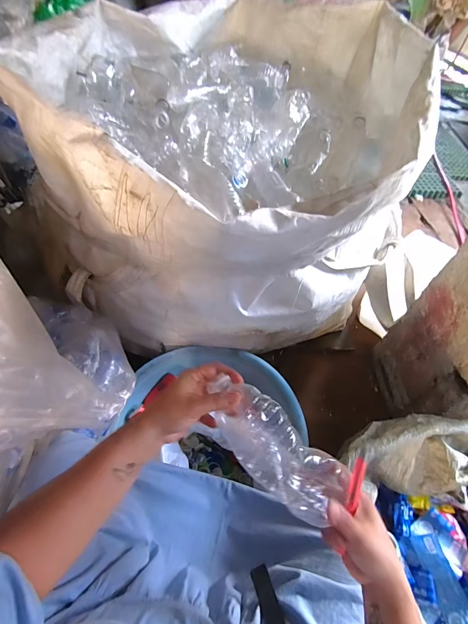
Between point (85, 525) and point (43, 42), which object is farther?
point (43, 42)

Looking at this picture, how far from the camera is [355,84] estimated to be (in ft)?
3.806

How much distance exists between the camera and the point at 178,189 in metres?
0.499

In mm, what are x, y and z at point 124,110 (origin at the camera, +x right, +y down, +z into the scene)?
(-287, -525, 828)

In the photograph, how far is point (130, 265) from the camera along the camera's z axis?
2.485 feet

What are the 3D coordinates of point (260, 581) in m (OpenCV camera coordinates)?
(0.036, 0.367, 0.432)

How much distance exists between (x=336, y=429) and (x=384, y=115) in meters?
0.968

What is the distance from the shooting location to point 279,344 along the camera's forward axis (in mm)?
1077

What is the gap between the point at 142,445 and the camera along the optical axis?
340 millimetres

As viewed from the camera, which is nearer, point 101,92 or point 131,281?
point 131,281

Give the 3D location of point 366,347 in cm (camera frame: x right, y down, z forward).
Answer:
(51.0, 13.9, 122.3)

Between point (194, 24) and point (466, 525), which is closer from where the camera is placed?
point (466, 525)

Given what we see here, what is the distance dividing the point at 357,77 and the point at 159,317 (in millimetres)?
1116

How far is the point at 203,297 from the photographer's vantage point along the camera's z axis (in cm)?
78.5

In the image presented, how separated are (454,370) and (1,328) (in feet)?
3.140

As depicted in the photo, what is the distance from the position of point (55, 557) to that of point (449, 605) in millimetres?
689

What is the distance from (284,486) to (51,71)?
41.46 inches

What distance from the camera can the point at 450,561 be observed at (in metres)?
0.610

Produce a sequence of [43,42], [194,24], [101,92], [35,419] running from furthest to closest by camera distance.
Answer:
1. [194,24]
2. [101,92]
3. [43,42]
4. [35,419]

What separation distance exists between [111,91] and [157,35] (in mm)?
284

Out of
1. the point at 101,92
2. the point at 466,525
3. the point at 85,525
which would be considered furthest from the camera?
the point at 101,92

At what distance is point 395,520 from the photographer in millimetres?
664

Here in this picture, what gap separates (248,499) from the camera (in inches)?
22.76
